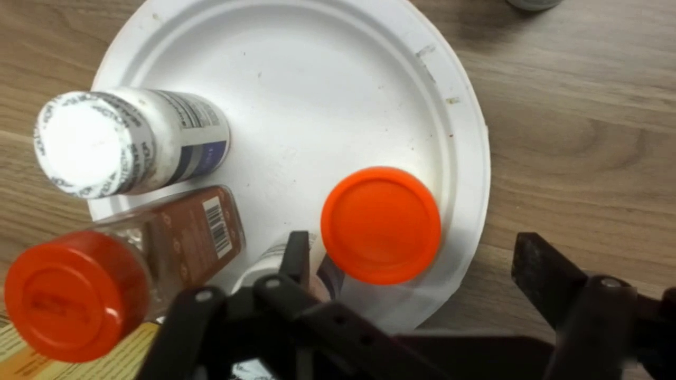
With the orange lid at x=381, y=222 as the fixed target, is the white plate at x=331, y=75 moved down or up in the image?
Down
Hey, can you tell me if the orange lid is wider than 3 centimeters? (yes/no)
Yes
